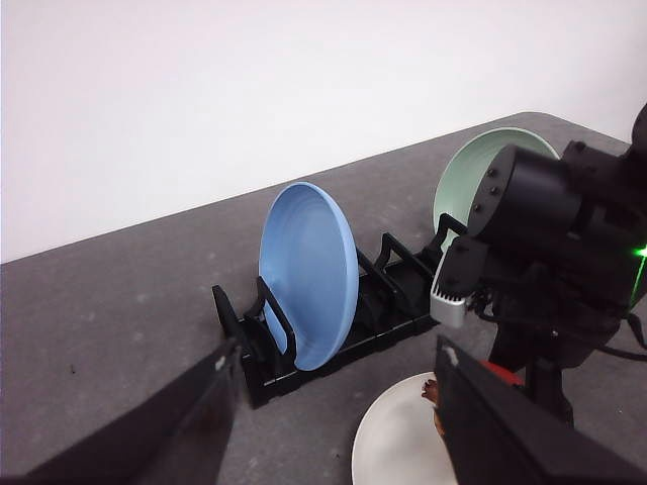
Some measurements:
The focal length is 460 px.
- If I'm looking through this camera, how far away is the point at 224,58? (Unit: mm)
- 705 millimetres from the camera.
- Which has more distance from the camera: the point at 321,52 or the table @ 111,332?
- The point at 321,52 is further.
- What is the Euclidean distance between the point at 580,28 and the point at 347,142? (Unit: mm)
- roughly 607 millimetres
